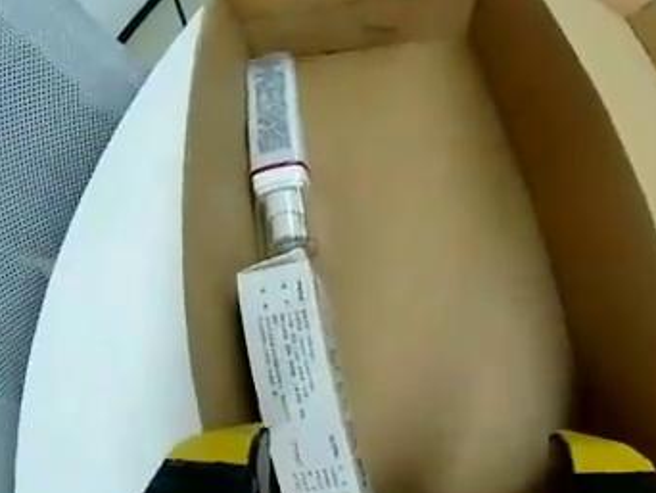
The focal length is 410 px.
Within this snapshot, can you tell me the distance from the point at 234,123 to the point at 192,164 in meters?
0.062

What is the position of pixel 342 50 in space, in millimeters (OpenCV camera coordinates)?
(5, -127, 243)

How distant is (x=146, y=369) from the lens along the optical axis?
204mm

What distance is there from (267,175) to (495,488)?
188mm

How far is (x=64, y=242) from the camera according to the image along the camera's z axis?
23.9 centimetres

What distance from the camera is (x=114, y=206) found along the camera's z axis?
0.787 feet

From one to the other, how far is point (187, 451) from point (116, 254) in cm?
17.3

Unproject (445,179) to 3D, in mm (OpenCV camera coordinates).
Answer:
(63, -36, 209)

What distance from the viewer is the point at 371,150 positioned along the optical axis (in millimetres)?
220

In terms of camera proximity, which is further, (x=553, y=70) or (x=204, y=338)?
(x=553, y=70)

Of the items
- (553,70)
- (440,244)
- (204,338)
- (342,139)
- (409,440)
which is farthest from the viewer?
(342,139)

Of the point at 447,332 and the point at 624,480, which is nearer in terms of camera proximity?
the point at 624,480

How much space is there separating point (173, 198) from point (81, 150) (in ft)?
0.374

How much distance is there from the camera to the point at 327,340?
0.447ft

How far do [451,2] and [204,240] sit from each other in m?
0.197

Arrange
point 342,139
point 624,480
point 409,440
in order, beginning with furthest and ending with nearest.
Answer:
1. point 342,139
2. point 409,440
3. point 624,480

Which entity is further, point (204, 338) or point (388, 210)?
point (388, 210)

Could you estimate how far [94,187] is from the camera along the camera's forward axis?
248mm

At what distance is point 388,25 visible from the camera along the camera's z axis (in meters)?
0.225

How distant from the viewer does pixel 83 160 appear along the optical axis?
272 millimetres

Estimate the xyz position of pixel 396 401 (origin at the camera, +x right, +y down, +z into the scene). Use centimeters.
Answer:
(3.0, 7.3, 17.9)

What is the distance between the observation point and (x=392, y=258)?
0.656 ft

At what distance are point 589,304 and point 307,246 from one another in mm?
136
